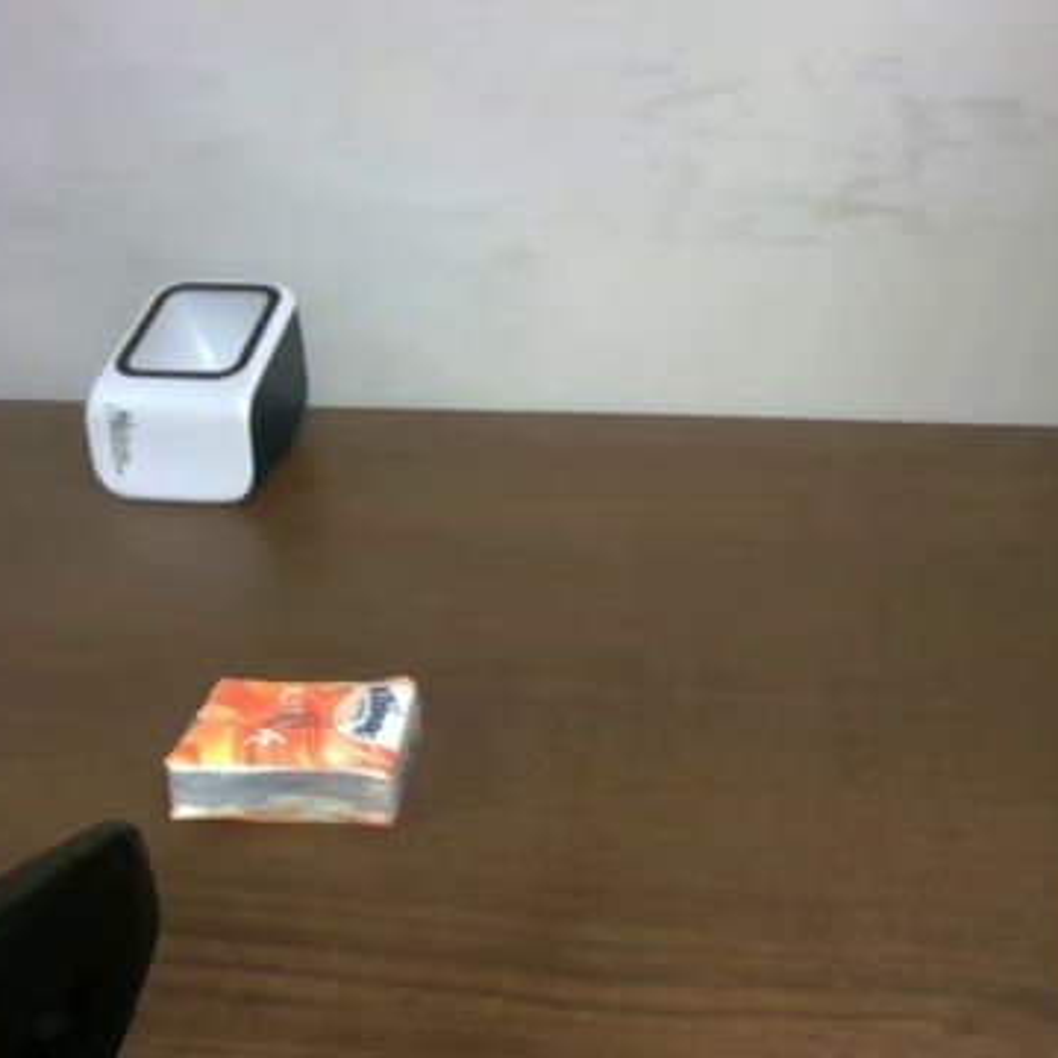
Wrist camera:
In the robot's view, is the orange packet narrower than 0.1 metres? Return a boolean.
True
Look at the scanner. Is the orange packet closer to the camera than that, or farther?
Closer
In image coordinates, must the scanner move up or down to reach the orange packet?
Down
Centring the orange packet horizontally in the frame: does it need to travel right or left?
Right
